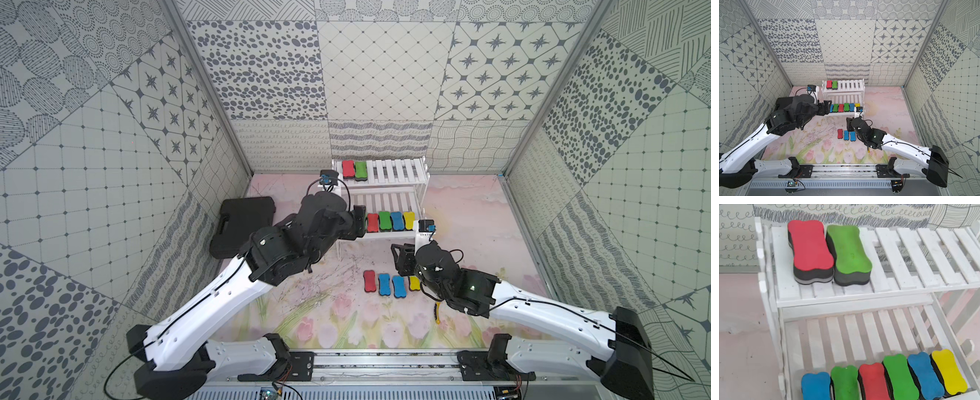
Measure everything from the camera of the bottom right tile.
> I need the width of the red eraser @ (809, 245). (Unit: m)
approximately 0.034 meters
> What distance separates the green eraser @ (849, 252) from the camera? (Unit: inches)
approximately 9.8 inches
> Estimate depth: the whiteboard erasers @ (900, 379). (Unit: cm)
approximately 35.0 centimeters
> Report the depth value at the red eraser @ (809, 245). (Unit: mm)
approximately 242 millimeters
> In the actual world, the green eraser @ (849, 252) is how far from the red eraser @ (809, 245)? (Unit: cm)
approximately 4.0 centimeters
